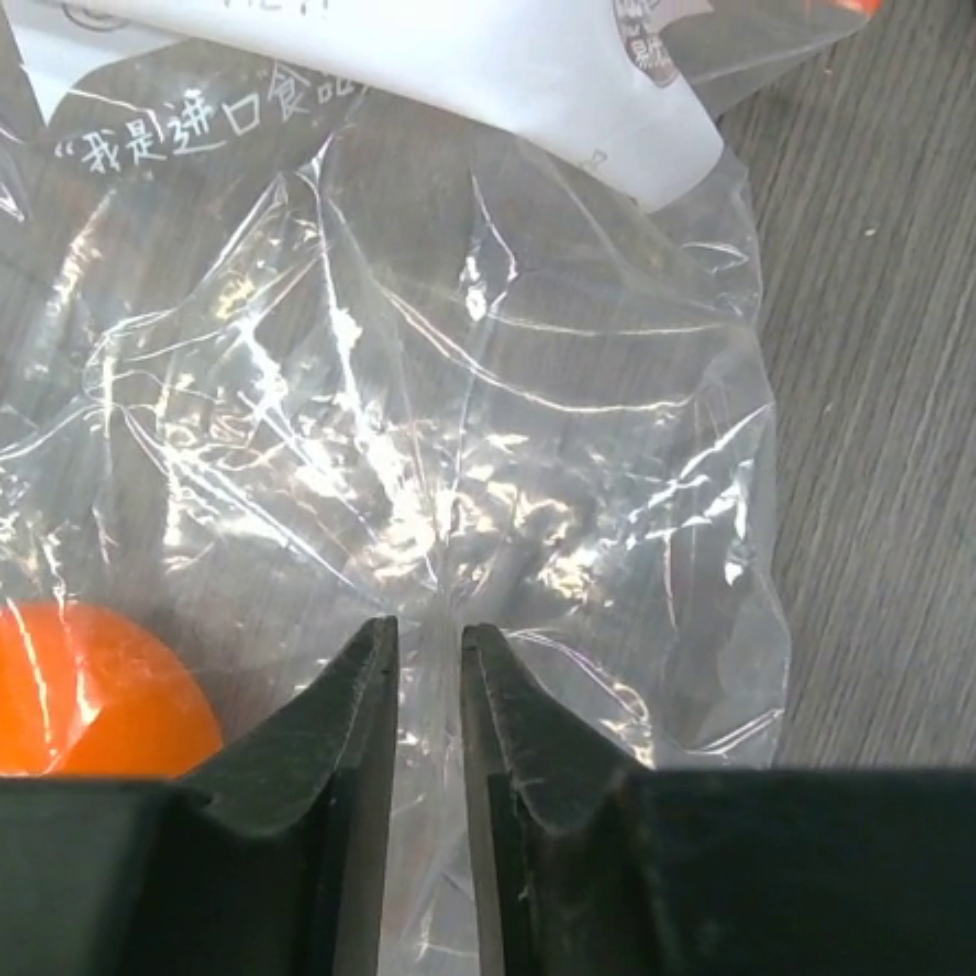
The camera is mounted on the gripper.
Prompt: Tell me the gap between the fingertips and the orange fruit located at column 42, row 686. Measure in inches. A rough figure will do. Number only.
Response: 3

